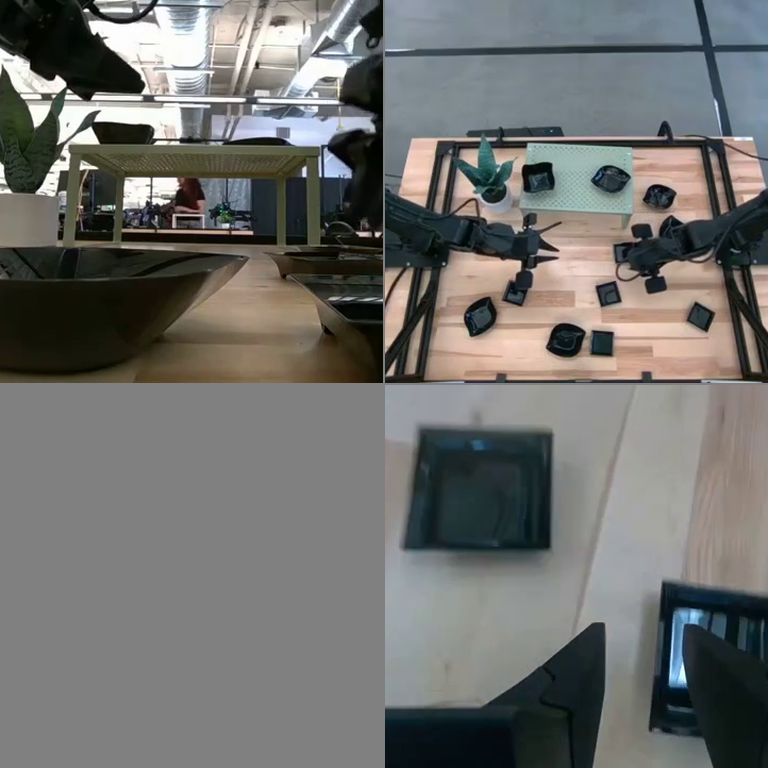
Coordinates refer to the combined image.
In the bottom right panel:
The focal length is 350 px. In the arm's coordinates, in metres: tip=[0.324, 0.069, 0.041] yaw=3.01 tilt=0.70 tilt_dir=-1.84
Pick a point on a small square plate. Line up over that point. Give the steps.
Small square plate: at (751, 637)
Where the gripper would land: (623, 655)
Error right in the picture ≈ 0.058 m
Error up in the picture ≈ 0.008 m
Picture right, in the arm's axes = (cos(yaw), sin(yaw)) = (cos(3.01), sin(3.01)) = (-0.991, 0.131)
Picture up, in the arm's axes = (-sin(yaw), cos(yaw)) = (-0.131, -0.991)
Move = error right × picture right + error up × picture up = 0.058 × (-0.991, 0.131) + 0.008 × (-0.131, -0.991) = (-0.059, 0.000) m
Goal = tip + move = (0.324, 0.069) + (-0.059, 0.000) = (0.265, 0.069) m
Length of the move = √((-0.059)² + 0.000²) = 0.059 m
Lined up already (within 0.02 m)? 0.059 ≥ 0.02, so no
